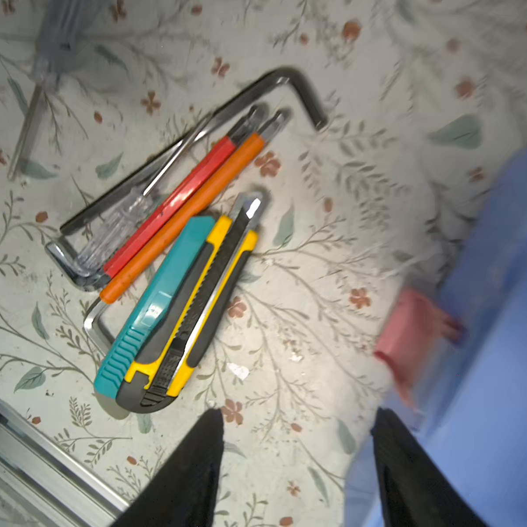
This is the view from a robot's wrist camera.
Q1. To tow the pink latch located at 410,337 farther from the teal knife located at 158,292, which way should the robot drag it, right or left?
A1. right

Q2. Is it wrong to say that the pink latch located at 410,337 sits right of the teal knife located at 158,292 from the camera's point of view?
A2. no

